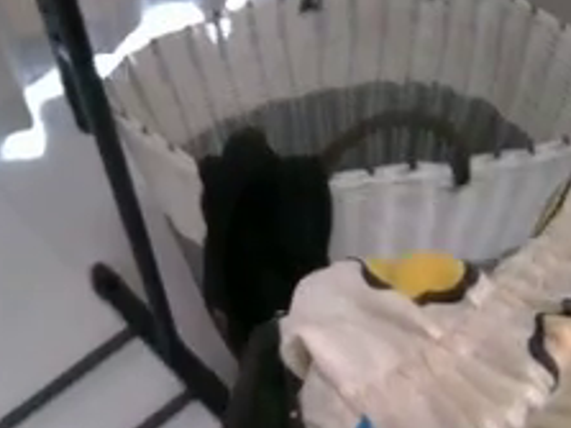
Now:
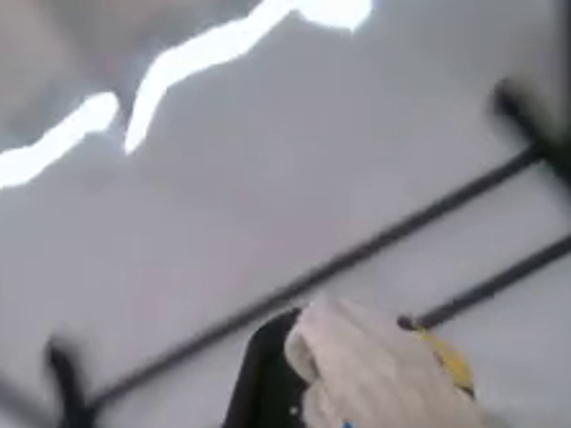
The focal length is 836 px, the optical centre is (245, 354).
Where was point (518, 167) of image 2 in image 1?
[118, 345]
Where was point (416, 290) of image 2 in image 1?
out of view
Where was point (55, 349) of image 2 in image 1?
out of view
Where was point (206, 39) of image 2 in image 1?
out of view
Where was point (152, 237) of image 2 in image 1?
out of view
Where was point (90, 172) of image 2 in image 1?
out of view
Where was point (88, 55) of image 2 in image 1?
out of view
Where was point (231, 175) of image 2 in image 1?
out of view
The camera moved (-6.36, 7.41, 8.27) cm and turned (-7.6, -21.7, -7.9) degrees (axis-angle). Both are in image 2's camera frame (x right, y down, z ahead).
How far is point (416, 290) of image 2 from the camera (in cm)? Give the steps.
Same point in image 1: out of view, so can't triangulate
Depth by eye ≈ 107.4 cm
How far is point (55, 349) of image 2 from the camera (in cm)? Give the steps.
Same point in image 1: out of view, so can't triangulate
Depth by eye ≈ 119.1 cm
